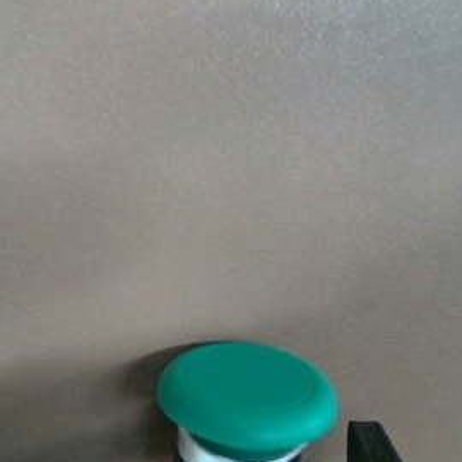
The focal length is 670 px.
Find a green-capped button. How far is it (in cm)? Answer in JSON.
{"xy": [254, 402], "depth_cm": 13.9}
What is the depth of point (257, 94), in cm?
15.4
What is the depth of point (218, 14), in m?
0.151
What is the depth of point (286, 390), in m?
0.143
